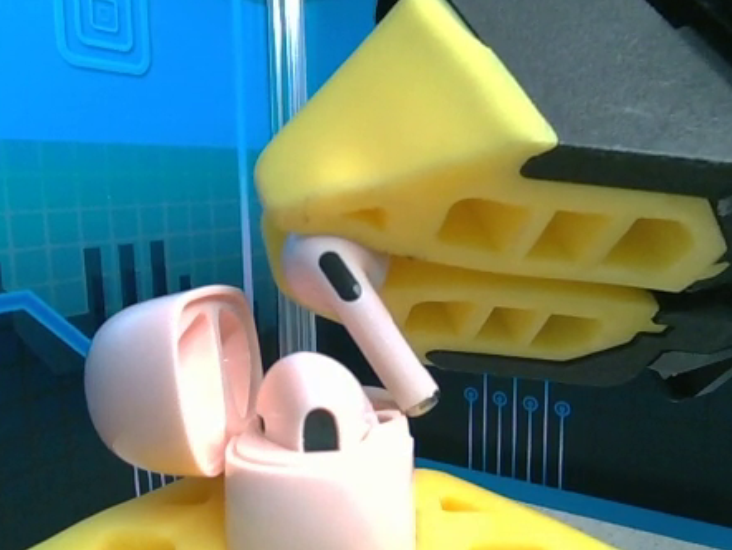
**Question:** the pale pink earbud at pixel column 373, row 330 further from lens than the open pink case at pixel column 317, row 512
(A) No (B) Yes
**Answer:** (B) Yes

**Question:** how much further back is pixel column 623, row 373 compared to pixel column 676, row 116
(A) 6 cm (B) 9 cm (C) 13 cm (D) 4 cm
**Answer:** (D) 4 cm

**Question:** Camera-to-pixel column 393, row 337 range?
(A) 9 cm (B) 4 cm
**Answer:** (A) 9 cm

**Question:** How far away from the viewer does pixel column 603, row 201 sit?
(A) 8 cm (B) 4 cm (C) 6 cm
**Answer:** (A) 8 cm

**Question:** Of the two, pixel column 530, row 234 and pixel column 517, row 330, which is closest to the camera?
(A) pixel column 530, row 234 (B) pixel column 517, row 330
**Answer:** (A) pixel column 530, row 234

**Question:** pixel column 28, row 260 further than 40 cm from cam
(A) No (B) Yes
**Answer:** (B) Yes

